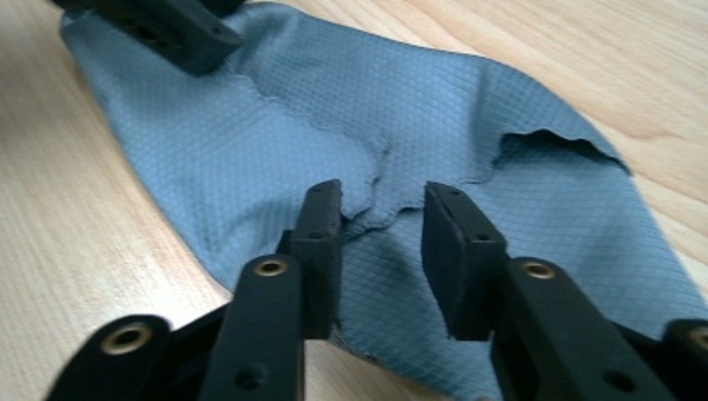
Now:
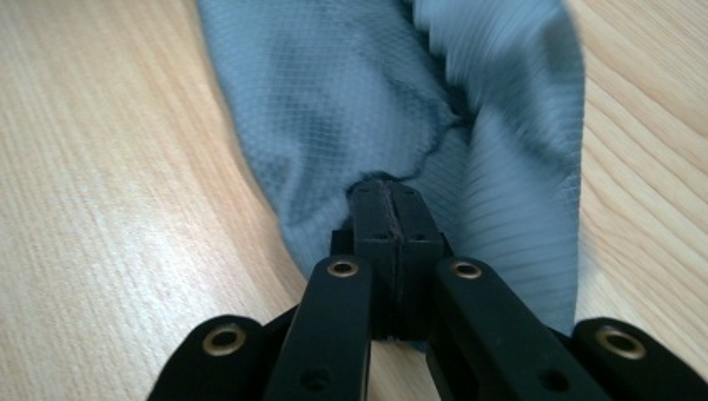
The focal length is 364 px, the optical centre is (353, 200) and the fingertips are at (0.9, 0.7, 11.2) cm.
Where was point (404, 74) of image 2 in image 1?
[331, 117]
